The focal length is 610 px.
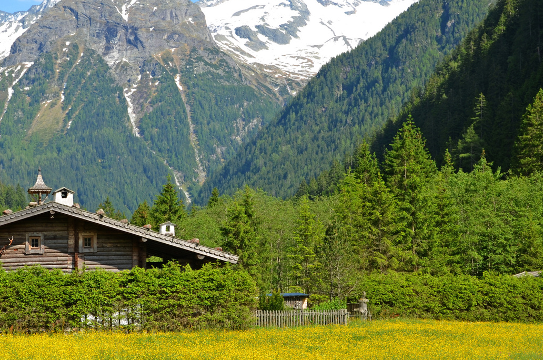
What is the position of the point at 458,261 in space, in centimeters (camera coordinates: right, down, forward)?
(1838, 806, 6055)

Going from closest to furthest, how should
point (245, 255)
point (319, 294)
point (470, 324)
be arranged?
point (470, 324), point (319, 294), point (245, 255)

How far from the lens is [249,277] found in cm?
2805

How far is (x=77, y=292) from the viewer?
24424 mm

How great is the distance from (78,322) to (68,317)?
456 mm

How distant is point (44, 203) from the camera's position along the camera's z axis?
90.9ft

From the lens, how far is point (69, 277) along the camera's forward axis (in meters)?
24.7

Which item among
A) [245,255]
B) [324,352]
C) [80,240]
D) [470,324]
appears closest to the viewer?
[324,352]

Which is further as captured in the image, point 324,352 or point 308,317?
point 308,317

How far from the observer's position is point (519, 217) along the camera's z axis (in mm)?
61228

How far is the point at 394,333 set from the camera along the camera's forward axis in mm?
28662

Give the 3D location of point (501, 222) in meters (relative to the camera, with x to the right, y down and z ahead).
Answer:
(21.67, 4.07, 58.23)

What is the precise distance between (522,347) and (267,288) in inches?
2134

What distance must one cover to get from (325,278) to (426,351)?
2823cm

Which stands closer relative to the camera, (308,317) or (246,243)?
(308,317)

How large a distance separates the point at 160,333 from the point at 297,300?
36.8 meters

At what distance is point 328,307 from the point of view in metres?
35.7

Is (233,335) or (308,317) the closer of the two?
(233,335)

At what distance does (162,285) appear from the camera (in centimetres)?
2581

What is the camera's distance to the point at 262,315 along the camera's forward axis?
29.4 m

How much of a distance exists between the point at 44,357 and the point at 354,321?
2086 cm

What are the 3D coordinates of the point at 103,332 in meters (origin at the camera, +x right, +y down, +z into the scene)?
(-6.60, 6.01, 23.89)

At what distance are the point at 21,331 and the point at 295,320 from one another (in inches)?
508
